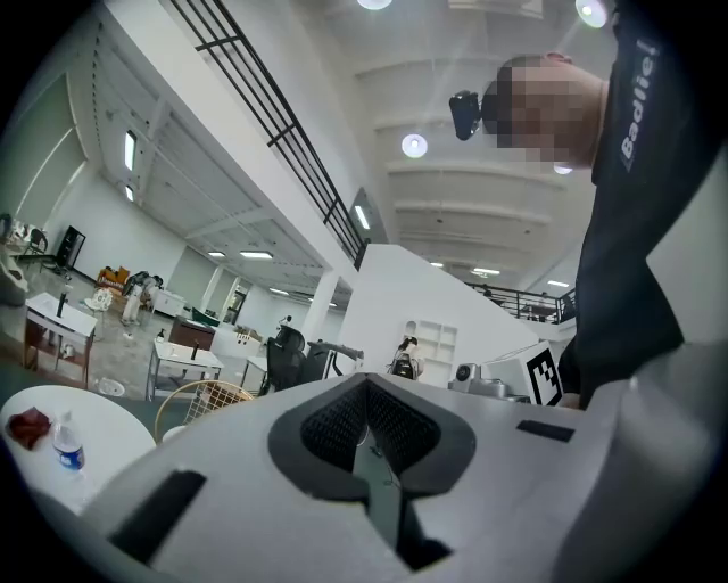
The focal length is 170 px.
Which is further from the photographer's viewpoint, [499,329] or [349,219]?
[349,219]

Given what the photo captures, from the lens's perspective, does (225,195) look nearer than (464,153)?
Yes

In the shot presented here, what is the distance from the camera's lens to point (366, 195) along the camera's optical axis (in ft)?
13.91

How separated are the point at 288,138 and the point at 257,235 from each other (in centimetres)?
201.0

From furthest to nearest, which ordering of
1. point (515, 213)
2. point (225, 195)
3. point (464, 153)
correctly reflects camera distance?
point (515, 213) → point (464, 153) → point (225, 195)

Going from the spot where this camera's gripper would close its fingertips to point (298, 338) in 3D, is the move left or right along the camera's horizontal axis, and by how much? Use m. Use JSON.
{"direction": "left", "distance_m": 0.529}

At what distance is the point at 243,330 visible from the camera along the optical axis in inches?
226.72

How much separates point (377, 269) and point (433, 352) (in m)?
2.14

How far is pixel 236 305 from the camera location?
19.692 ft

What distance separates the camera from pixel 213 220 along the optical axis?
2.91 m

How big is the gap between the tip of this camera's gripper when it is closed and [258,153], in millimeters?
2282

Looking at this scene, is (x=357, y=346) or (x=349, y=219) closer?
(x=357, y=346)

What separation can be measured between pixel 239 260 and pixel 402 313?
216.99 inches

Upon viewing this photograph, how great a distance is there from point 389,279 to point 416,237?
3704 mm

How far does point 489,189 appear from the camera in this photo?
3.75 meters

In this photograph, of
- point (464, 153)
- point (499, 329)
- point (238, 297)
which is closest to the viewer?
point (499, 329)

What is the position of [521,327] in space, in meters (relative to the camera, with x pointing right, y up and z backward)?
(2.869, -0.680, -2.470)

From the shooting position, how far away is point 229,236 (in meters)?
3.51

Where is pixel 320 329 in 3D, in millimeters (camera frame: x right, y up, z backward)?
(-826, -731, -3090)

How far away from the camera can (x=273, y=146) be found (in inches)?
66.43

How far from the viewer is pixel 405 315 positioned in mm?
3222

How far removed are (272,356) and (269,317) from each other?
18.260 ft

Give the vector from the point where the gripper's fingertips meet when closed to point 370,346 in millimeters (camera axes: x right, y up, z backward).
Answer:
(97, -1022, -3070)

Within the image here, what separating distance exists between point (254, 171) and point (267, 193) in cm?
28.3

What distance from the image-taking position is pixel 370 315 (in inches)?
136.18

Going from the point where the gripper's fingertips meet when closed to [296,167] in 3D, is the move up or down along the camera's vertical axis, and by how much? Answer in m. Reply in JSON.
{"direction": "up", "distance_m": 1.830}

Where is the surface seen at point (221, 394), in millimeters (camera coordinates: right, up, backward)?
(-789, -575, -695)
